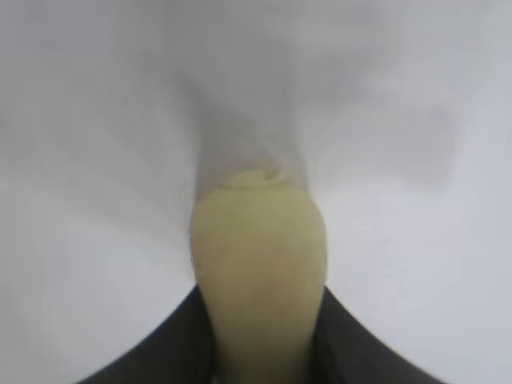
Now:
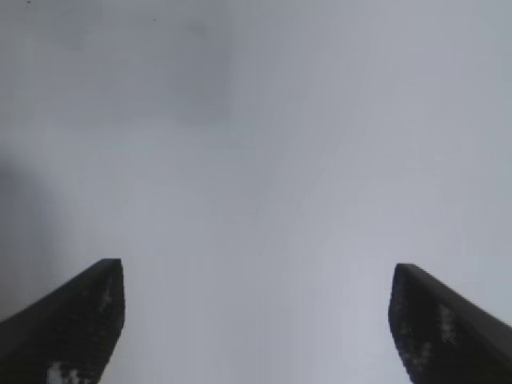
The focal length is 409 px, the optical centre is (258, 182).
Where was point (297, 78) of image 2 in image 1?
out of view
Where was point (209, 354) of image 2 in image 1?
[107, 108]
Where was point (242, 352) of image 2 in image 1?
[183, 104]
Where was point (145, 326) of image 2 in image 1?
out of view
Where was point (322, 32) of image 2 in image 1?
out of view
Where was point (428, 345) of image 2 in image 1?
on the gripper
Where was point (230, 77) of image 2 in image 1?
out of view
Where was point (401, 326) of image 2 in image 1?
on the gripper
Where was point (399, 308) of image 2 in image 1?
on the gripper
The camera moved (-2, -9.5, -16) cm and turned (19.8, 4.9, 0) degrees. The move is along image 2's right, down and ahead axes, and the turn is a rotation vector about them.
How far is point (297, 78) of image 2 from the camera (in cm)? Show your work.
Same point in image 1: out of view, so can't triangulate
Depth ≈ 26.4 cm
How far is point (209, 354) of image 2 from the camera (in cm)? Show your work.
Same point in image 1: (107, 108)
Lens distortion: small
Without the rotation = (107, 108) rotated by (-19.8, -4.9, 0) degrees = (66, 251)
Disparity in x = 66 − 209 = -143 px
Pixels from centre = 66 − 258 = -192 px
Depth = (focal length × move right − pixels from centre × move ahead) / disparity = (409 × (-2) − (-192) × (-16)) / (-143) = (-818 − 3072) / (-143) = -3890 / (-143) = 27.2 cm
